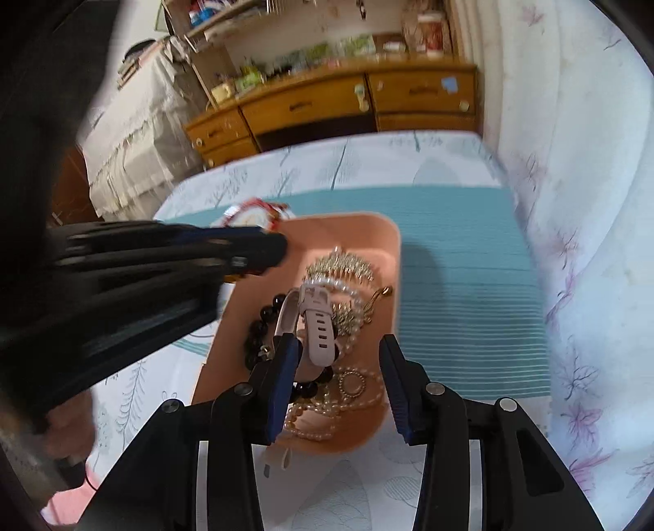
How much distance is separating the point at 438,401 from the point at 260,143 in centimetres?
107.7

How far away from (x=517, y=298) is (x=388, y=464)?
6.51 inches

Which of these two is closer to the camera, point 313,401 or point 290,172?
point 313,401

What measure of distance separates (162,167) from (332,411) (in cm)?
133.5

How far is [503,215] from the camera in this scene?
0.221m

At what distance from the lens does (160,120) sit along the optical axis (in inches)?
31.14

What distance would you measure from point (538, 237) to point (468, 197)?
0.229 m

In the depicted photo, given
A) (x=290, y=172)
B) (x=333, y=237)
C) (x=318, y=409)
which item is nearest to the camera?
(x=318, y=409)

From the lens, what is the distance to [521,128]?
0.332m

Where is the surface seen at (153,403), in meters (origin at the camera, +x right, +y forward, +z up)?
(-0.210, 0.202, -0.139)

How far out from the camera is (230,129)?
0.832m

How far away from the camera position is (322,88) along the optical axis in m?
0.644

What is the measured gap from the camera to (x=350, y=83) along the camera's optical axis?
61.2 cm

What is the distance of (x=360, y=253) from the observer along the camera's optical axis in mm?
238

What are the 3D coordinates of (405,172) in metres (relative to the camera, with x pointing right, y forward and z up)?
(0.087, 0.294, 0.140)

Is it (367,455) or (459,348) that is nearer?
(367,455)

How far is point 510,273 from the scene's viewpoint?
0.610 feet
